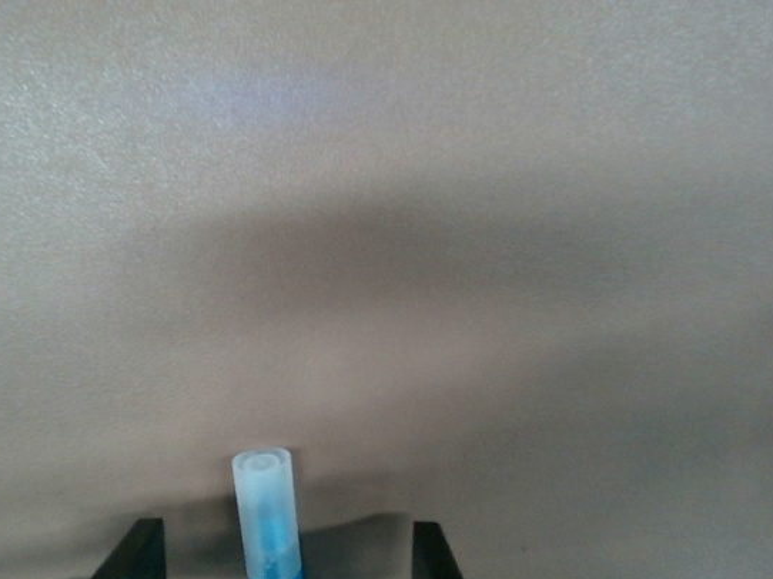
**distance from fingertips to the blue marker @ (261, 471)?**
34 mm

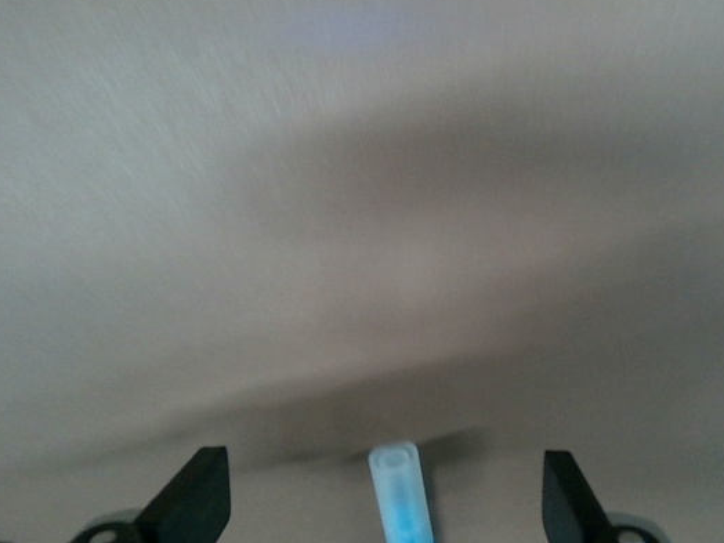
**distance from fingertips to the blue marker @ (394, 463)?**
8 mm

